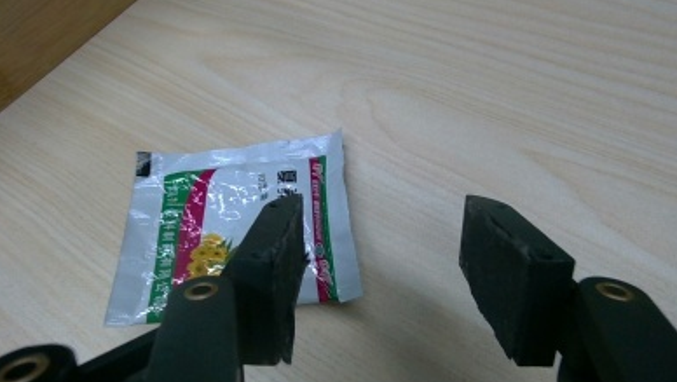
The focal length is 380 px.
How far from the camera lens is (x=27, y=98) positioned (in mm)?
198

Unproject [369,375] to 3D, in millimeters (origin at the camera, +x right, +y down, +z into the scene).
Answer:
(9, 56, 114)

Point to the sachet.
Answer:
[234, 231]

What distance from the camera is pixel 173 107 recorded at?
0.181 metres

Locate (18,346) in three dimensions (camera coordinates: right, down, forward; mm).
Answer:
(-111, 54, 134)

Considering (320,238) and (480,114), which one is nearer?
(320,238)

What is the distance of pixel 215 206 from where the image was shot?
0.463ft

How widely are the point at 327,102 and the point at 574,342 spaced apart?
0.134m

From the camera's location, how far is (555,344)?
6.8cm

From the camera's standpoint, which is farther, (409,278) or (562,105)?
(562,105)

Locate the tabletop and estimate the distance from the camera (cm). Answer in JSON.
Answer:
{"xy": [503, 95], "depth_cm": 15.9}

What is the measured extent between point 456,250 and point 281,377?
71 mm

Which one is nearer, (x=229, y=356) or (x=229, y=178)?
(x=229, y=356)

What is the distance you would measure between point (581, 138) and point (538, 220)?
0.042 meters

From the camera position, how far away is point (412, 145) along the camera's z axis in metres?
0.153

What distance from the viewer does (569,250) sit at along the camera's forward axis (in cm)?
12.4

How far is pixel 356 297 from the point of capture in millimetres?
123

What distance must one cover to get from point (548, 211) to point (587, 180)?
0.067 feet

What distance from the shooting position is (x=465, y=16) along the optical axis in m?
0.186
